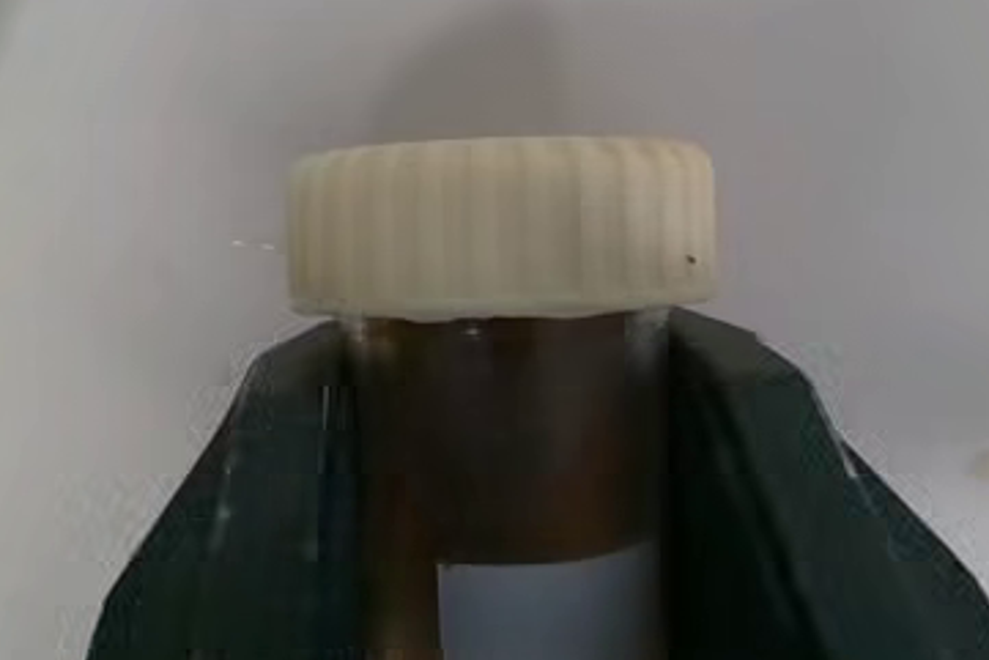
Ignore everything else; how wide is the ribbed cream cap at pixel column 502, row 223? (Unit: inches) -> 0.5 in
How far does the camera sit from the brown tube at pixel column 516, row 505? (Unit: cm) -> 7.9 cm
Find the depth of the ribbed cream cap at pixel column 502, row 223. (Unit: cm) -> 7.6 cm
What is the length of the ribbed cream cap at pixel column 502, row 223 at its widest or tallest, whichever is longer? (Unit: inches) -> 1.3 in
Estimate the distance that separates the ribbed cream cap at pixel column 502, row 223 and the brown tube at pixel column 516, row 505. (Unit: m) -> 0.021 m
